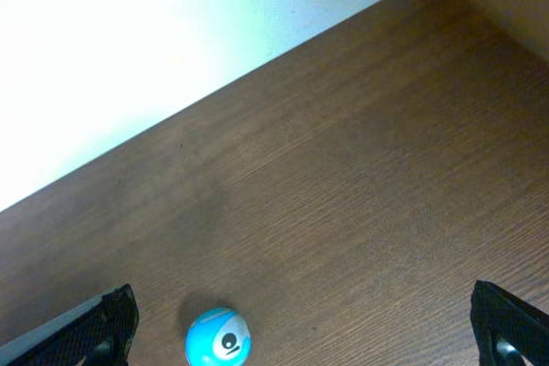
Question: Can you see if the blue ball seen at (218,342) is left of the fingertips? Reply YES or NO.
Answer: YES

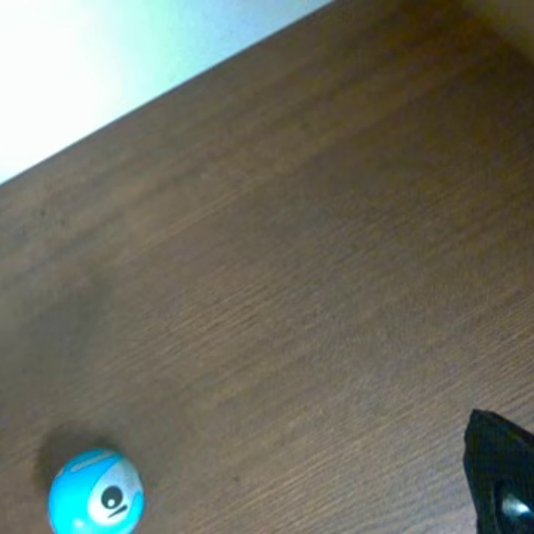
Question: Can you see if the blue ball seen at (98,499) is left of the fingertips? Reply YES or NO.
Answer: YES

